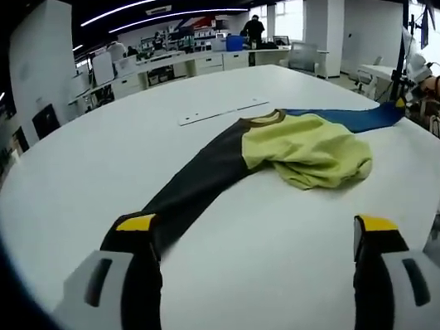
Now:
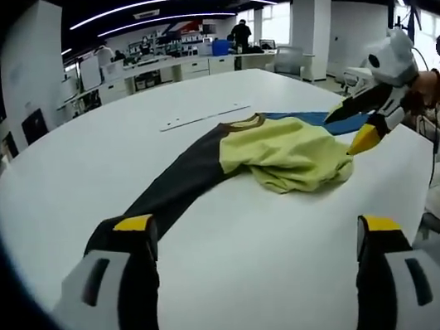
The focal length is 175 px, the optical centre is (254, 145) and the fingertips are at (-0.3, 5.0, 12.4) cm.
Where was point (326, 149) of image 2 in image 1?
[347, 147]
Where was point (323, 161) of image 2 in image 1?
[344, 158]
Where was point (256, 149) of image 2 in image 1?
[279, 145]
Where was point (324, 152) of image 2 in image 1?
[345, 150]
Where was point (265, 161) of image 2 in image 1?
[289, 157]
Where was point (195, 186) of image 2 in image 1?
[217, 182]
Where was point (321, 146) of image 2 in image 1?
[342, 143]
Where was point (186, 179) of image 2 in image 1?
[207, 175]
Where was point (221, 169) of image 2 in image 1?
[245, 164]
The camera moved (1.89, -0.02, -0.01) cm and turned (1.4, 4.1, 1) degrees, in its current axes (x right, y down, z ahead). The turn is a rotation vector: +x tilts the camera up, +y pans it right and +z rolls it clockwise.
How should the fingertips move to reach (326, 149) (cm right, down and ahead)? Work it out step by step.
In image 1: (347, 147)
Lens distortion: too large to triangulate
Depth ≈ 29.9 cm
Right of the camera ≈ 12.9 cm
Down from the camera ≈ 0.8 cm
Offset = (right, down, depth) - fingertips = (12.9, 0.8, 29.9) - (-0.3, 5.0, 12.4) = (13.2, -4.2, 17.5) cm
Between the fingers? no
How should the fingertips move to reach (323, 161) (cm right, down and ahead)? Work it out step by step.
In image 1: (344, 158)
Lens distortion: too large to triangulate
Depth ≈ 28.7 cm
Right of the camera ≈ 11.9 cm
Down from the camera ≈ 2.8 cm
Offset = (right, down, depth) - fingertips = (11.9, 2.8, 28.7) - (-0.3, 5.0, 12.4) = (12.2, -2.2, 16.3) cm
Between the fingers? no
